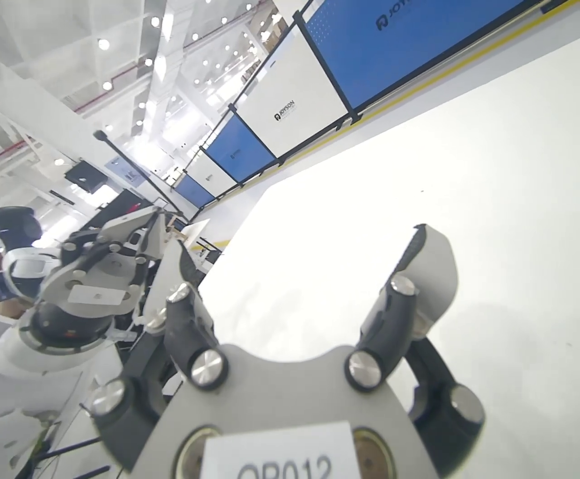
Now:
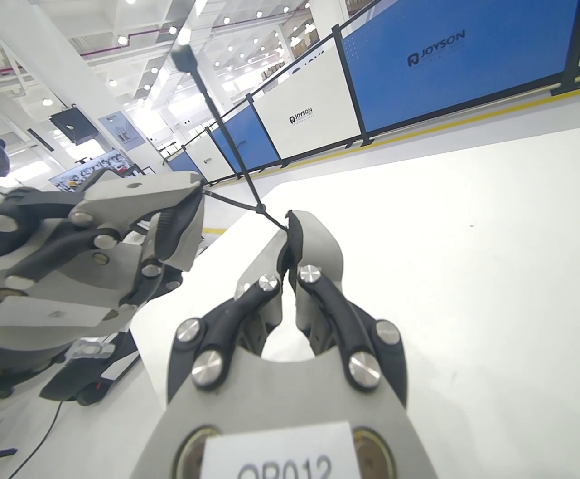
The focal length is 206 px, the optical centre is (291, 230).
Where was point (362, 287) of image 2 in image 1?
[334, 269]
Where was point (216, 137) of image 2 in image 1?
[211, 153]
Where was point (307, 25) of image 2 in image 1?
[273, 15]
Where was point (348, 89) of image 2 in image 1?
[324, 71]
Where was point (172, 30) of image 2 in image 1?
[148, 62]
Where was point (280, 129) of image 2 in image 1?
[268, 129]
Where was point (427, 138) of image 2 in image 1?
[416, 98]
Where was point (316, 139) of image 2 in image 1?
[305, 129]
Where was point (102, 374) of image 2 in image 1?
[162, 391]
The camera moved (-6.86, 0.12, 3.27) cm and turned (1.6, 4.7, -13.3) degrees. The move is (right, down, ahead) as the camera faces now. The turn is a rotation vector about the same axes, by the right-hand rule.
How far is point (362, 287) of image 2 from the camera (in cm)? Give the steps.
Match in image 1: (334, 269)
Lens distortion: small
Without the rotation = (334, 269) rotated by (-1.6, -4.7, 13.3) degrees = (306, 281)
Disparity in x = 306 - 362 = -56 px
Pixels from centre = 306 - 291 = 15 px
Depth = (focal length * move right - pixels from centre * move ahead) / disparity = (206 * (-6.86) - 15 * 3.27) / (-56) = (-1413.16 - 49.05) / (-56) = -1462.21 / (-56) = 26.1 cm
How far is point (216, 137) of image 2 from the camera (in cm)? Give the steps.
Match in image 1: (211, 153)
Lens distortion: small
Without the rotation = (211, 153) rotated by (-1.6, -4.7, 13.3) degrees = (212, 139)
Disparity in x = 212 - 216 = -4 px, too small to triangulate
Estimated depth ≈ 345.4 cm
